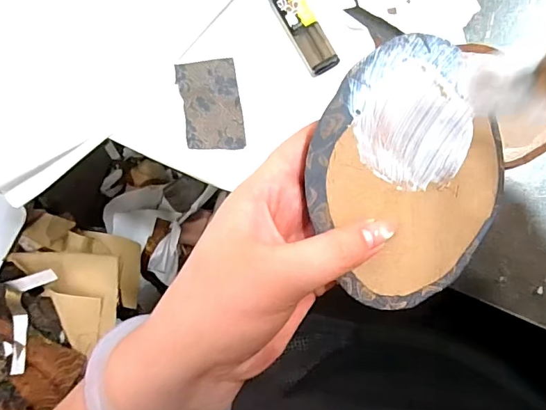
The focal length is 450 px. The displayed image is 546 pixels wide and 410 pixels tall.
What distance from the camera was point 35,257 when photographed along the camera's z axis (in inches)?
29.68

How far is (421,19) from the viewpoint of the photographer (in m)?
0.329

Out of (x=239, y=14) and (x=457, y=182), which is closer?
(x=457, y=182)

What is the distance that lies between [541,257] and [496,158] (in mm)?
164

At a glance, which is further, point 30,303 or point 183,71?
point 30,303

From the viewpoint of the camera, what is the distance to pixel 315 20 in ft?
1.105

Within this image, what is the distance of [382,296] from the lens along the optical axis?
0.223 metres

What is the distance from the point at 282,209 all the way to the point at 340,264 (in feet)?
0.148

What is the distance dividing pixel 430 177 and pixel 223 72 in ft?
0.685

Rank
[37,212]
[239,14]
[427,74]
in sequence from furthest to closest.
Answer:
[37,212] > [239,14] > [427,74]

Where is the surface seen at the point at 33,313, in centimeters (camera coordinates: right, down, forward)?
(-36.6, 16.7, 75.9)

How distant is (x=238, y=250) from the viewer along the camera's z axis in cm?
20.5

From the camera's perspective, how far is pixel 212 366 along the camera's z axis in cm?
22.0

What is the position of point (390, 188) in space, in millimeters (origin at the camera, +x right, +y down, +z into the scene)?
(58, -8, 211)

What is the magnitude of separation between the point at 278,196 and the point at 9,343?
2.299ft

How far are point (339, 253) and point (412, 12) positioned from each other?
0.231 metres

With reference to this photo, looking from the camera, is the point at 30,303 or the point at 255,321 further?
the point at 30,303

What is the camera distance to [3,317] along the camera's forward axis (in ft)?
2.544

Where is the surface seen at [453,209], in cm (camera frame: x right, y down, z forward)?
(8.8, 0.2, 20.7)

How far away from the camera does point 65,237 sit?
2.516 feet

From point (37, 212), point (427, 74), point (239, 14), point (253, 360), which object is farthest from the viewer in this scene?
point (37, 212)

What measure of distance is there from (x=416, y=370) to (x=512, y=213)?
172 mm

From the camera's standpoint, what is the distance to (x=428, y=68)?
196mm
